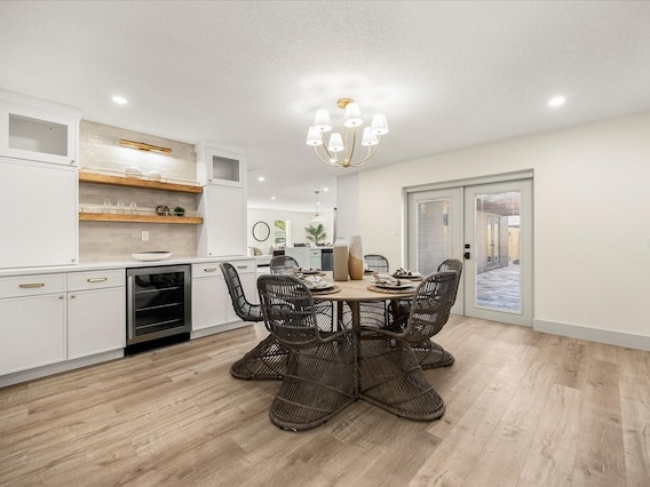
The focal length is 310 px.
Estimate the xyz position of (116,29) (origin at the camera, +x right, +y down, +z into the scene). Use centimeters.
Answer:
(-127, -131, 187)

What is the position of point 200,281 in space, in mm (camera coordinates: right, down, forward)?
(-1434, 441, 3543)

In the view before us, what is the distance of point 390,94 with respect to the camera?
2.68 metres

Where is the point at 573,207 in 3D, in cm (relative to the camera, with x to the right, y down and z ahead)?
(284, -41, 351)

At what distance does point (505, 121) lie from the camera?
131 inches

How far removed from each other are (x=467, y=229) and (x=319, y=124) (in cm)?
304

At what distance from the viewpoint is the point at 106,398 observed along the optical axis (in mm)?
2224

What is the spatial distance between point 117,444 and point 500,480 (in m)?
2.01

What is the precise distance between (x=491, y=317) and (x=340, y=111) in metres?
3.42

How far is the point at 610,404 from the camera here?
209 centimetres

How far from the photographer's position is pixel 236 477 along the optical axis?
1470 mm

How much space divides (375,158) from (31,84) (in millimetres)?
3968

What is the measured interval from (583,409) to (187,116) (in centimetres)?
410

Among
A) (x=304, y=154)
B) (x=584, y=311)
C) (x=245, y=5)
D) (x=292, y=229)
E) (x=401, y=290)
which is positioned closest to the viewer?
(x=245, y=5)

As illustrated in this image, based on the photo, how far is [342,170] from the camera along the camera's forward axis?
18.6 feet

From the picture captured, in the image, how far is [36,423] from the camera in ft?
6.33

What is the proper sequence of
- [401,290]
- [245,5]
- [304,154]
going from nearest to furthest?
[245,5] → [401,290] → [304,154]

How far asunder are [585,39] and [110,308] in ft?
14.0

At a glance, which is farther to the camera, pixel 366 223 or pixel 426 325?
pixel 366 223

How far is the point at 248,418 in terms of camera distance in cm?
195

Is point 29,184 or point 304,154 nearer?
point 29,184

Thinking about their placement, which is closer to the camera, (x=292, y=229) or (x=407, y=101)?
(x=407, y=101)

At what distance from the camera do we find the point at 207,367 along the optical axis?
2.74 m
